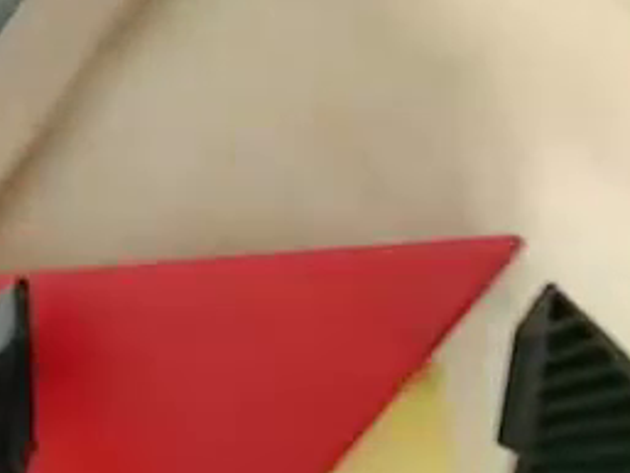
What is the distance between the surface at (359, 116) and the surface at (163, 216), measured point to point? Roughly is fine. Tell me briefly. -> Around 3 cm.
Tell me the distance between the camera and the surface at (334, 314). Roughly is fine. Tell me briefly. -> Estimated at 12 cm.
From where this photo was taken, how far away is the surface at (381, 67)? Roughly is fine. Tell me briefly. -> It's 13 cm away.
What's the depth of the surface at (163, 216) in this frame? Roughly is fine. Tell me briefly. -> It's about 13 cm away.
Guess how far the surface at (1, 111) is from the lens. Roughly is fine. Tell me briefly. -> Depth: 13 cm.
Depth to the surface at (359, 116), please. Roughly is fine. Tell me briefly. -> About 13 cm from the camera.
